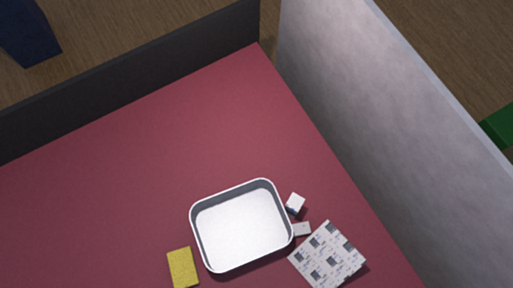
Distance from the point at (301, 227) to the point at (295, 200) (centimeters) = 11.4 centimetres
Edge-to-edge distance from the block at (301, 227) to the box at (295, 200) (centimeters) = 1.9 centimetres
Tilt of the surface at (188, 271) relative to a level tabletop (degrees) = 0 degrees
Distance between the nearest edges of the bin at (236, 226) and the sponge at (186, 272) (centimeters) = 3.3 centimetres
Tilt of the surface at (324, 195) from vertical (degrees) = 90 degrees
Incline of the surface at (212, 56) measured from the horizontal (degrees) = 90 degrees
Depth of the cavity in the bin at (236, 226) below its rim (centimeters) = 11.9 centimetres
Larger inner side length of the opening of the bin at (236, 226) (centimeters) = 26.0 centimetres
